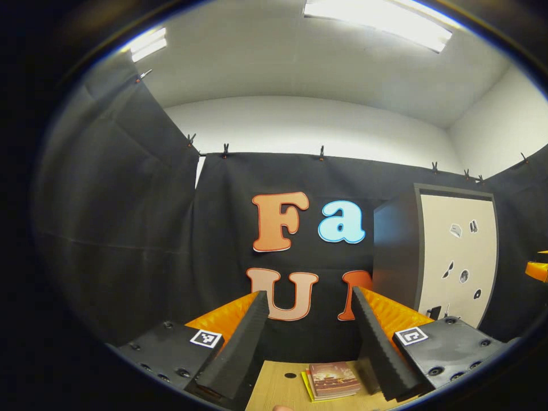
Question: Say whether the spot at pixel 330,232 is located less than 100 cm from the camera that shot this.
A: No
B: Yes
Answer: B

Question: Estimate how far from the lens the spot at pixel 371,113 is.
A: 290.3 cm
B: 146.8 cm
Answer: B

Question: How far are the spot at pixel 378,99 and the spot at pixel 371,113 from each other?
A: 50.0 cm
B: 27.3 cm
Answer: B

